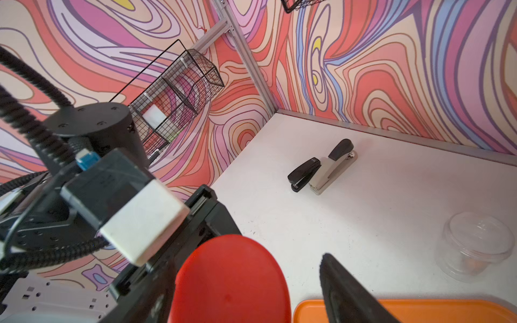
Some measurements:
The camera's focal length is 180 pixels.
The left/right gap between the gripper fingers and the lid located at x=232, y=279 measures 1 cm left.
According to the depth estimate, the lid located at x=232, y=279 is 10 cm from the camera.
